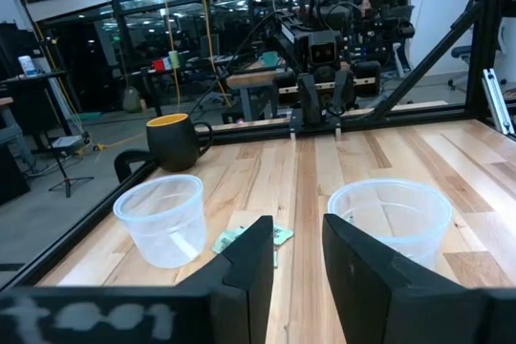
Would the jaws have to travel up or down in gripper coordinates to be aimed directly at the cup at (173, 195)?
down

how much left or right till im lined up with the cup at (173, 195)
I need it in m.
0.14 metres to the left

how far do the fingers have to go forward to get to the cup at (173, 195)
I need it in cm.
approx. 28 centimetres

